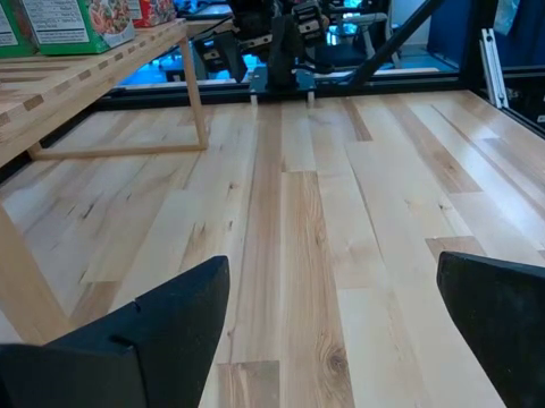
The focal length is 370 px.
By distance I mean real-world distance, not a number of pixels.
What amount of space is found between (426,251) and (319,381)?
6.63 inches

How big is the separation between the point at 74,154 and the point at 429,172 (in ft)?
1.70

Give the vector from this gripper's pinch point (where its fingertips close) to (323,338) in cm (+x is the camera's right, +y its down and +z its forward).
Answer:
(1.9, 7.8, 15.6)

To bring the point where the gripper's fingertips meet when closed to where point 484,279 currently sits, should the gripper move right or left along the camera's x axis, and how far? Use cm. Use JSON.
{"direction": "right", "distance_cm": 3.1}

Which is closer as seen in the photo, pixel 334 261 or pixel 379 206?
pixel 334 261

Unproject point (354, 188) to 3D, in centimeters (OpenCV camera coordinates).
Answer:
(10.2, -1.9, 44.7)

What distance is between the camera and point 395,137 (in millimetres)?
566

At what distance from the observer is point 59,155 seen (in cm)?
59.5

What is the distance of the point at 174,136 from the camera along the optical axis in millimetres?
626

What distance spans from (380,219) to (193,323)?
1.096 ft

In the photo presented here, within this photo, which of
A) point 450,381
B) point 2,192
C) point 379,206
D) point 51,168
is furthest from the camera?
point 51,168

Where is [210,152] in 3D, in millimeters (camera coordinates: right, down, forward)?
(-95, -80, 578)

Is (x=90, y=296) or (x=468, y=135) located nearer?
(x=90, y=296)

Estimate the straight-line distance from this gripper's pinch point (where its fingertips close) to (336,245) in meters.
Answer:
0.25

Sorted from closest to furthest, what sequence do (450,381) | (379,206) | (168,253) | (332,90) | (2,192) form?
(450,381) < (168,253) < (379,206) < (2,192) < (332,90)

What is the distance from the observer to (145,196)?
1.559 ft

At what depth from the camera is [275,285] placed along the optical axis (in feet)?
1.04

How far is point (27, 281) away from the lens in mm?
181

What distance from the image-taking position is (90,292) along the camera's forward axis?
33.0 centimetres

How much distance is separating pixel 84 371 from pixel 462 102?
780 mm

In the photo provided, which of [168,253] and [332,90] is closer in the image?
[168,253]

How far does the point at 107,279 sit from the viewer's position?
1.130 feet

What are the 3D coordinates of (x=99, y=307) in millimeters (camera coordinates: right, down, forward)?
(-143, 86, 313)

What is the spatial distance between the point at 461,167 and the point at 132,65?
401 millimetres

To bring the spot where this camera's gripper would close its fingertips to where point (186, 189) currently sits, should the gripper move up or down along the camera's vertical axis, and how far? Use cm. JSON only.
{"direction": "up", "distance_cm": 3.8}

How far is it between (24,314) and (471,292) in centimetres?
19.5

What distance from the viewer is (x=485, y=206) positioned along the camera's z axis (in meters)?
0.39
